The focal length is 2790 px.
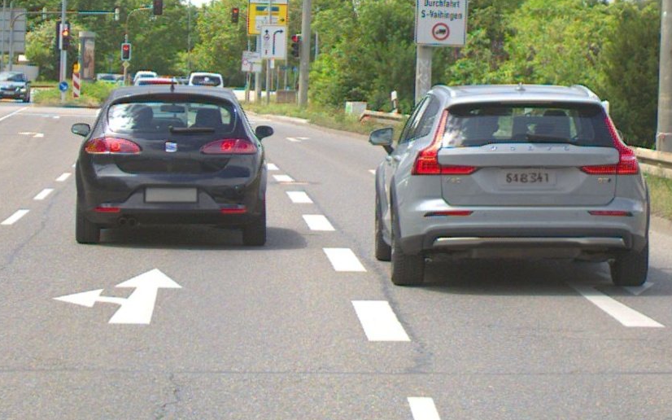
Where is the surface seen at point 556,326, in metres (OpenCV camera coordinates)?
(1.37, 0.72, 17.43)

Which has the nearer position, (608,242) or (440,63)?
(608,242)

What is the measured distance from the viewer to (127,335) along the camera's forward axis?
16.4m

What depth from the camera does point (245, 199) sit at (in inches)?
947

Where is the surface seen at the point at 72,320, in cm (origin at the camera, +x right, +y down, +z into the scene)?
(-165, 69, 1750)

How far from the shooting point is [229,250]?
24.8m

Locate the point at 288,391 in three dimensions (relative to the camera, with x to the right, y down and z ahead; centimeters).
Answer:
(-23, 88, 1357)

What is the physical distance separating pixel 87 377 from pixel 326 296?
17.7 feet

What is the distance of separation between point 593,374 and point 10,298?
574 centimetres

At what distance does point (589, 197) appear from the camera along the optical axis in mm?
18988

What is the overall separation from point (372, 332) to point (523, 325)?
41.1 inches

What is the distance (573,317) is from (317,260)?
5754 mm

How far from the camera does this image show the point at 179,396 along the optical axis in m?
13.3

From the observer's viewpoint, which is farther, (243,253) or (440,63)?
(440,63)

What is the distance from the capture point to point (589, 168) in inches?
750

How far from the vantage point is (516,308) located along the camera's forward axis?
61.8 feet

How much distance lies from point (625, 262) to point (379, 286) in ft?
6.30

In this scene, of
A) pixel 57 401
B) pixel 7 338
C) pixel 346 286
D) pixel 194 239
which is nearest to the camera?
pixel 57 401

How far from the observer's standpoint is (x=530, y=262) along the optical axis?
19402 mm

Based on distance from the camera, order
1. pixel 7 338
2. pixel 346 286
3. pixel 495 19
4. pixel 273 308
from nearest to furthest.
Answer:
pixel 7 338
pixel 273 308
pixel 346 286
pixel 495 19

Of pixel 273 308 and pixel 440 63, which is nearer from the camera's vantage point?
pixel 273 308

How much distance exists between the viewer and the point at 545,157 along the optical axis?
62.7 feet

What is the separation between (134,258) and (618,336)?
760cm
